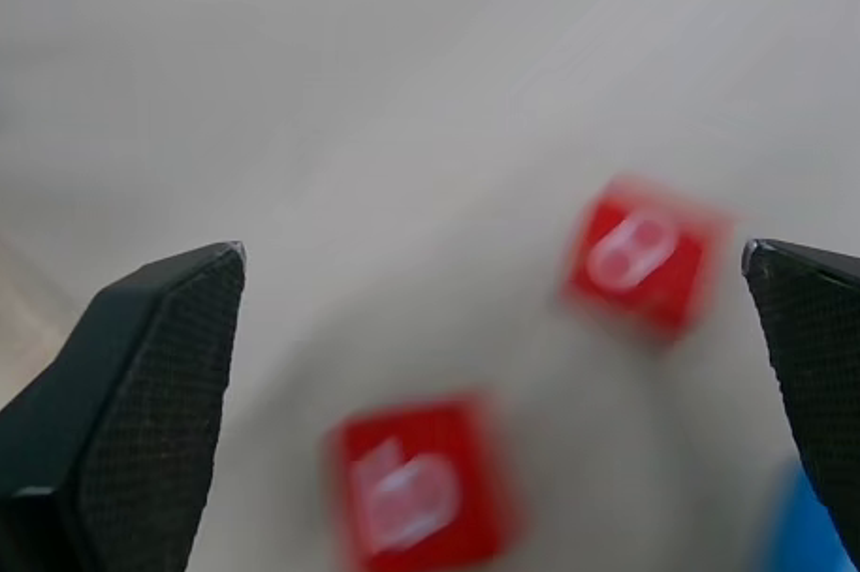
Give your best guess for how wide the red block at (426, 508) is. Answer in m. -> 0.030 metres
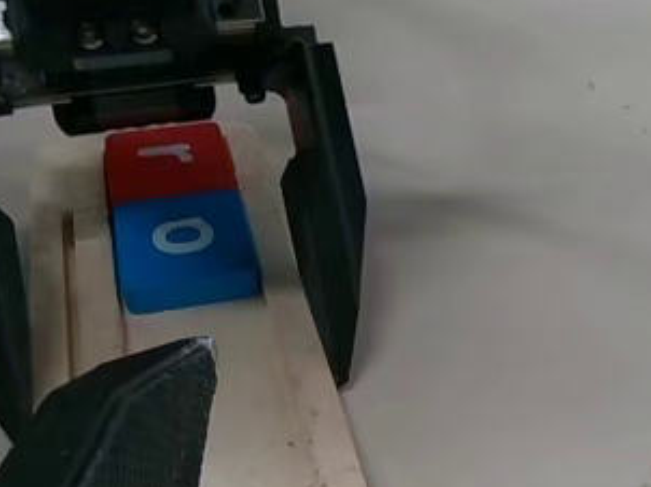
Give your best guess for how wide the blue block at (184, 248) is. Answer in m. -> 0.031 metres
